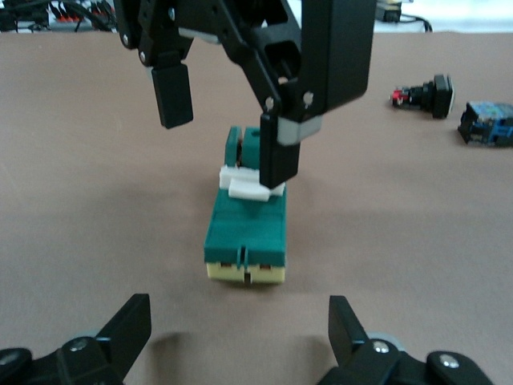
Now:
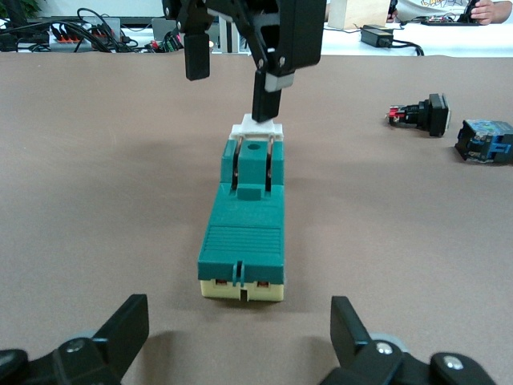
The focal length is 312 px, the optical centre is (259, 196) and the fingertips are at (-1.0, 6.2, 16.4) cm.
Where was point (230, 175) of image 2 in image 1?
[234, 161]
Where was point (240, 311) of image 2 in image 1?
[244, 292]
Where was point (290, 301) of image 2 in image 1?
[291, 283]
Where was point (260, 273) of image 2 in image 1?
[262, 258]
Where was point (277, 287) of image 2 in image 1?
[279, 270]
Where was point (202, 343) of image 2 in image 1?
[208, 325]
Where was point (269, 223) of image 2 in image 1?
[271, 209]
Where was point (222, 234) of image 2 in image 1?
[226, 220]
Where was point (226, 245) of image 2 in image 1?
[230, 230]
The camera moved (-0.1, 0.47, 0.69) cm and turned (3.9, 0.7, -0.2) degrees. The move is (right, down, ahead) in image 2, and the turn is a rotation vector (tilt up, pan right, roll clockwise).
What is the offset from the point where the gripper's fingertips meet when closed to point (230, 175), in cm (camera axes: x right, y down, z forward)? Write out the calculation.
In image 1: (234, 161)
Lens distortion: small
With the camera's turn undone = (234, 161) rotated by (-3.9, -0.7, 0.2) degrees = (230, 182)
Disparity in y = 182 - 175 = 7 px, too small to triangulate
Depth by eye: about 20.1 cm
Right of the camera = (x - centre x) * depth / focal length = (230 - 259) * 20.1 / 312 = -1.9 cm
Down from the camera = (y - centre y) * depth / focal length = (175 - 196) * 20.1 / 312 = -1.4 cm
From the fingertips = (right, down, depth) - fingertips = (-1.9, -1.4, 20.1) - (-1.0, 6.2, 16.4) = (-0.9, -7.6, 3.7) cm
Would the fingertips close on that exact spot? no
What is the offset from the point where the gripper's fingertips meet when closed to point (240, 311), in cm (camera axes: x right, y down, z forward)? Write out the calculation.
In image 1: (244, 292)
Lens distortion: small
With the camera's turn undone = (244, 292) rotated by (-3.9, -0.7, 0.2) degrees = (239, 316)
Disparity in y = 316 - 311 = 5 px, too small to triangulate
Depth by eye: about 16.2 cm
Right of the camera = (x - centre x) * depth / focal length = (240 - 259) * 16.2 / 312 = -1.0 cm
Down from the camera = (y - centre y) * depth / focal length = (311 - 196) * 16.2 / 312 = 6.0 cm
From the fingertips = (right, down, depth) - fingertips = (-1.0, 6.0, 16.2) - (-1.0, 6.2, 16.4) = (0.0, -0.2, -0.2) cm
Would the fingertips close on that exact spot? yes
